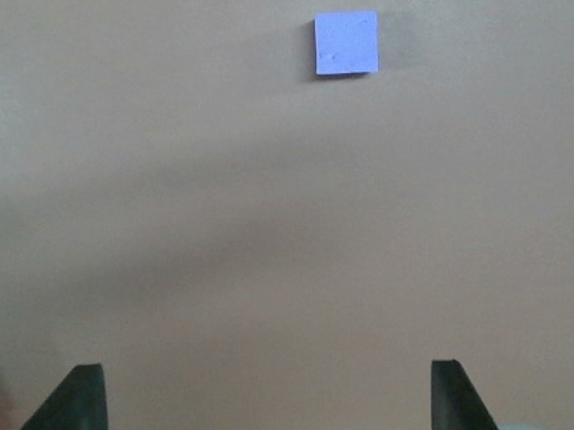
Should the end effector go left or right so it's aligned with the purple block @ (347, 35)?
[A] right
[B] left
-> [A]
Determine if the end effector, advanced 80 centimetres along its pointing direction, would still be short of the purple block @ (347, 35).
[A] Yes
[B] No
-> [B]
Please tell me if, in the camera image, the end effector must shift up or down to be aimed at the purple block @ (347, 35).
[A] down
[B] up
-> [B]
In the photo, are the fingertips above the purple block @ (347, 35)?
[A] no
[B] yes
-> [A]
